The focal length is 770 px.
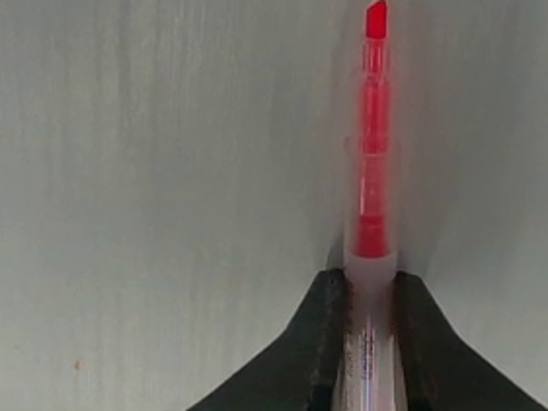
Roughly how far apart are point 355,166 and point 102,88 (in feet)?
0.15

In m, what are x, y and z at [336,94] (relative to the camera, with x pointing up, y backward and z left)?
(0.019, -0.130, -0.011)

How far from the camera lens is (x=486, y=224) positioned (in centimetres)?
14.0

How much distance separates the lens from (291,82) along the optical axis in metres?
0.13

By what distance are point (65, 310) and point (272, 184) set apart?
0.05 m

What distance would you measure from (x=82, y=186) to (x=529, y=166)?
3.20 inches

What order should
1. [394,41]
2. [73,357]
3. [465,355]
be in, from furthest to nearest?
[73,357], [394,41], [465,355]

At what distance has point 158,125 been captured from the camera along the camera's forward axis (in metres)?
0.14

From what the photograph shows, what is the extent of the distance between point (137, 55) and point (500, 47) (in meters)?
0.06

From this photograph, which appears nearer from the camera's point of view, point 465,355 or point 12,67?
point 465,355

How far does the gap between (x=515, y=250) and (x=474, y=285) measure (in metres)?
0.01

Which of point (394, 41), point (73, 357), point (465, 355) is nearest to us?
point (465, 355)

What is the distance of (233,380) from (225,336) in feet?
0.22

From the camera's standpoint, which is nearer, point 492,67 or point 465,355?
point 465,355

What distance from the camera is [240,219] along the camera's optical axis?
146mm

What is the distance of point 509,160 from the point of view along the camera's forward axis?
13.2 centimetres

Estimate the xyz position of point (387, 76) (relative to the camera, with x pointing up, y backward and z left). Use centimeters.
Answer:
(2.2, -12.7, -1.9)

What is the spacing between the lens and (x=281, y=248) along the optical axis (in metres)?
0.15

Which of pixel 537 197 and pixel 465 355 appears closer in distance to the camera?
pixel 465 355

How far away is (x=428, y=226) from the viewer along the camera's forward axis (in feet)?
0.47

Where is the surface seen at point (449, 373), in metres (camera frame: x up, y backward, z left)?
(-0.021, -0.093, -0.022)

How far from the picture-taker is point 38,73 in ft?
0.44

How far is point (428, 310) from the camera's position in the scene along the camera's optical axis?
0.12 meters
